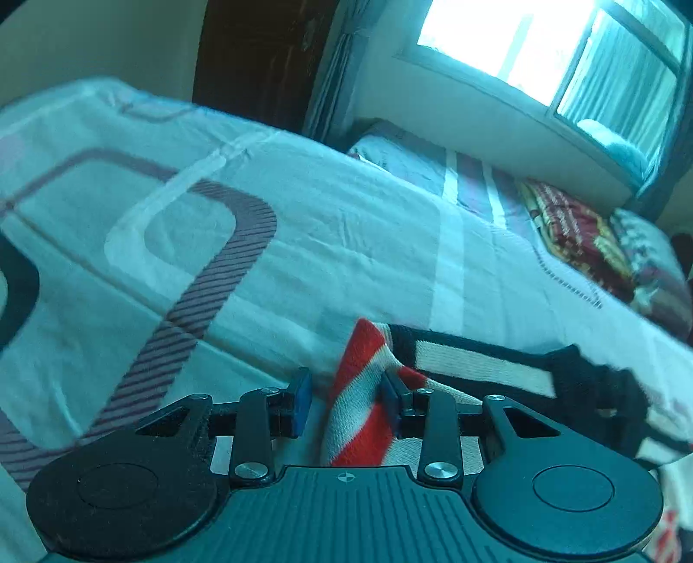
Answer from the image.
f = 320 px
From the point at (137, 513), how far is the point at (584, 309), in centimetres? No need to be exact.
35 cm
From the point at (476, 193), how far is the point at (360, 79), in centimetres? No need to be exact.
85 cm
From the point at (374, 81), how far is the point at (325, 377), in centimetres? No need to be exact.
168 cm
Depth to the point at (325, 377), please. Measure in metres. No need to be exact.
0.15 m
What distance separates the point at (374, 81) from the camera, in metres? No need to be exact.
1.36 m
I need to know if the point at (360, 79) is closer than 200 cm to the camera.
yes
